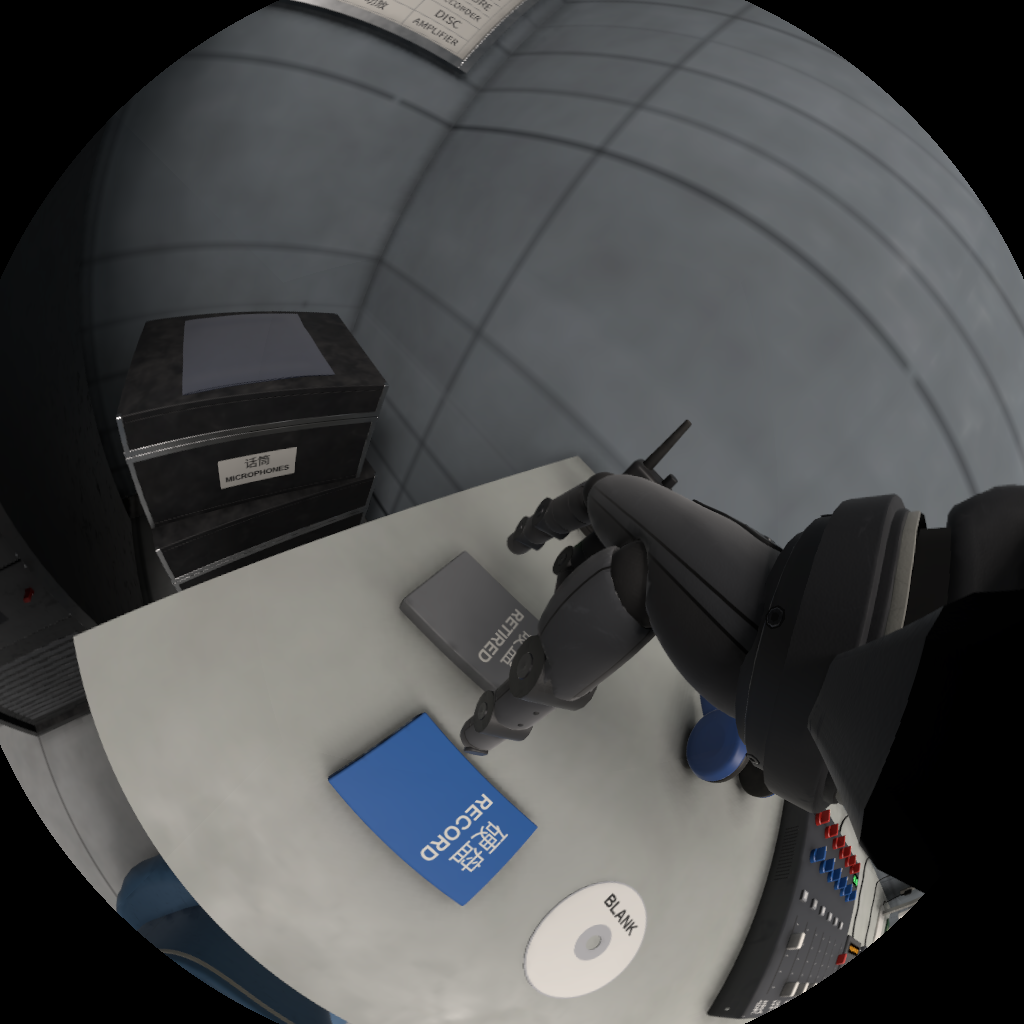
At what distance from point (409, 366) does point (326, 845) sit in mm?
853

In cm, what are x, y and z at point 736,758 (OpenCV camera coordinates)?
(20.4, 22.4, 20.2)

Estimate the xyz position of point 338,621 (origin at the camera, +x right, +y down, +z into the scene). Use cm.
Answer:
(-11.6, 7.3, 19.9)

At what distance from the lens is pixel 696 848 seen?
177mm

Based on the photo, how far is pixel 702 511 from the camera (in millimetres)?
79

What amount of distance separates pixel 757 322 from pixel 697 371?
12.0 cm

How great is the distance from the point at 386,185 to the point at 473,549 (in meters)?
0.928

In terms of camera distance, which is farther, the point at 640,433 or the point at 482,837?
the point at 640,433

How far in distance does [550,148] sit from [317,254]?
23.80 inches

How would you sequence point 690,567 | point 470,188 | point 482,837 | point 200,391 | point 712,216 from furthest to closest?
1. point 470,188
2. point 200,391
3. point 712,216
4. point 482,837
5. point 690,567

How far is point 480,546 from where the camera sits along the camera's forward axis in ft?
1.023

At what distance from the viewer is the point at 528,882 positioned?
12.7 cm

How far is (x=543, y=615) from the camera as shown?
0.325 feet

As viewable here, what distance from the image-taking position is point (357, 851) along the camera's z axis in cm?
10.5

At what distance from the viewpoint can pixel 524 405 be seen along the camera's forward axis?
1.938 ft

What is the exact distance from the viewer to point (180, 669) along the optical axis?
11.5 centimetres

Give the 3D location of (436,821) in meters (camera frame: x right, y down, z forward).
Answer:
(-0.042, 0.173, 0.130)

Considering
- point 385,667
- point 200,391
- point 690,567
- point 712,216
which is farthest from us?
point 200,391

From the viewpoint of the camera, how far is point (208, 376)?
1.165ft

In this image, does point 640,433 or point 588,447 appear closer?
point 640,433

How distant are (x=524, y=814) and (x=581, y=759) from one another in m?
0.068

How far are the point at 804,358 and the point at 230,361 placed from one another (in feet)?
2.891

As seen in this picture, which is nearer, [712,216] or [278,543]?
[712,216]
